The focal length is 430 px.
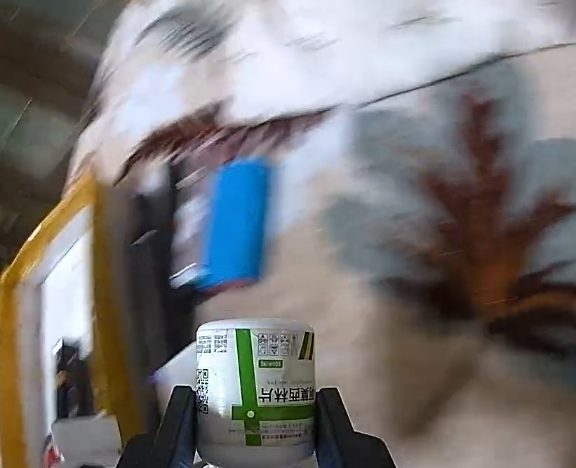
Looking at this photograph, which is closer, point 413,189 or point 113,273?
point 413,189

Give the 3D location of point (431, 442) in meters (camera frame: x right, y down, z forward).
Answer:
(0.052, 0.070, 0.132)

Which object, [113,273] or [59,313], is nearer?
[113,273]

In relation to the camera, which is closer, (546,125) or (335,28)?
(546,125)

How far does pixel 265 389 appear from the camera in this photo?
10.1 cm

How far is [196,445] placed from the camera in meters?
0.103

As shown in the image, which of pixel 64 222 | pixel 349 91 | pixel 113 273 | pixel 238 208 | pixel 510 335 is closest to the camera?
pixel 510 335

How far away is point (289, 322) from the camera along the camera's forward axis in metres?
0.111

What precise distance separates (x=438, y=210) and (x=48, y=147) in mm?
1826

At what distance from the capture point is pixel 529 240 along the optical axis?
13.3cm

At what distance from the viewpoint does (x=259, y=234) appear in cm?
21.9

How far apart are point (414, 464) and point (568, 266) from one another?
8.6 cm

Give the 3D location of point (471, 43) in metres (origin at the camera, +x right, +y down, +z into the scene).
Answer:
(0.078, -0.083, 0.160)

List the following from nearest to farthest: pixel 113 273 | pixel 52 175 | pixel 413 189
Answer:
pixel 413 189 → pixel 113 273 → pixel 52 175

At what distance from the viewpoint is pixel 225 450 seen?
0.097 metres

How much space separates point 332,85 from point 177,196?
0.423 ft

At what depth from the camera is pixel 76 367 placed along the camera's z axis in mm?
299

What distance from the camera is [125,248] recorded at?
30.2 centimetres

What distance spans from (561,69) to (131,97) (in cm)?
38.0

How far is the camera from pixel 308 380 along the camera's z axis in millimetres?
108

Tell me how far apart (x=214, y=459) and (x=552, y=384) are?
10.5 cm

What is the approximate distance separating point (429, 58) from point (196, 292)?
0.171 meters

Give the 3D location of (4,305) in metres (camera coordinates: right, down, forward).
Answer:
(-0.289, 0.064, 0.369)
